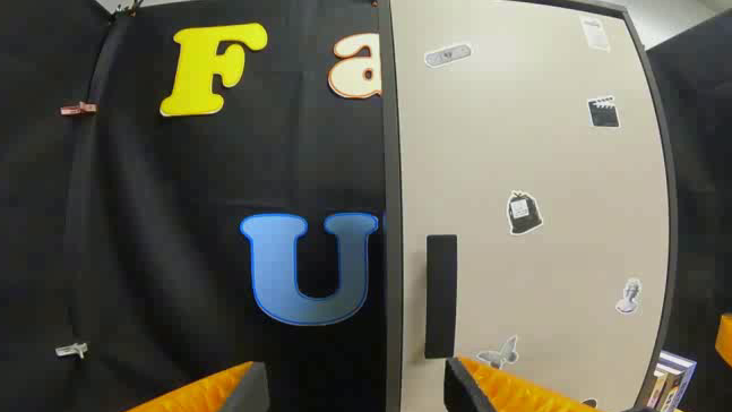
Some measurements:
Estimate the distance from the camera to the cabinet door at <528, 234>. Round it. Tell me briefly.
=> Depth: 36 centimeters.
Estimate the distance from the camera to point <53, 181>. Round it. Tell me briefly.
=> Depth: 67 centimeters.
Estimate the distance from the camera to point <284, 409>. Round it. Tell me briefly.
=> Depth: 81 centimeters.
